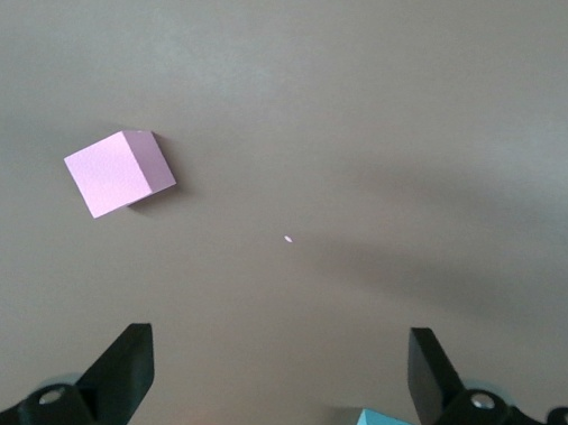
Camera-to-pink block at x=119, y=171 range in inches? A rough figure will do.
~15 inches

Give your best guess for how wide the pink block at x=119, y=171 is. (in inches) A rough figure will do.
~3 inches

